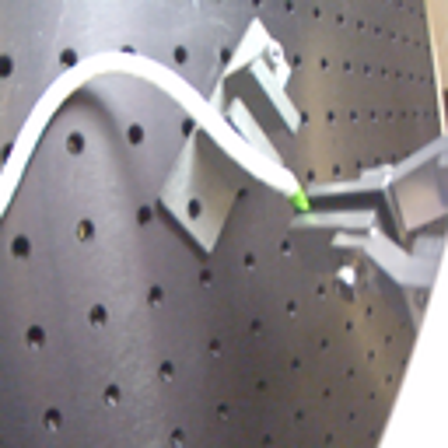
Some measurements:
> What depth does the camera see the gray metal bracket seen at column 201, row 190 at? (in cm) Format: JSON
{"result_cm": 15.2}
